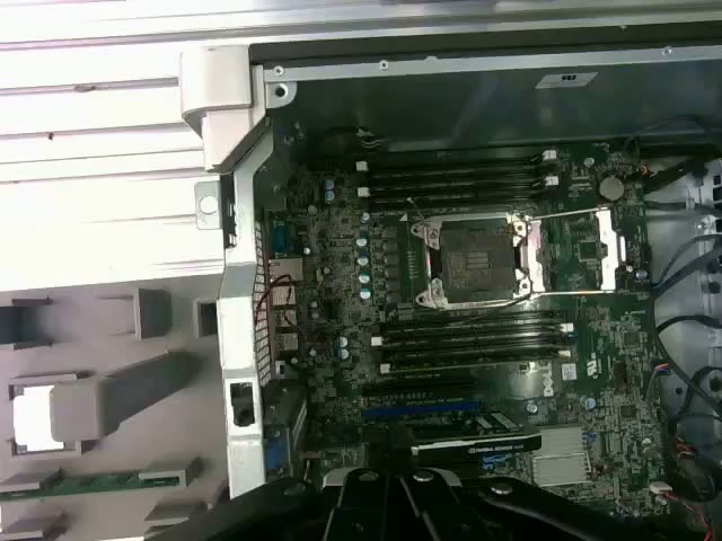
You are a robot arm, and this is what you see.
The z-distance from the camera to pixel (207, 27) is 38.1 cm.
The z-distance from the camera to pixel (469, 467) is 34.4 cm.
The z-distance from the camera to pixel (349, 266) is 35.8 cm.
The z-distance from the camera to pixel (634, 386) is 36.0 cm.
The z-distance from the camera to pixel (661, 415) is 35.9 cm.
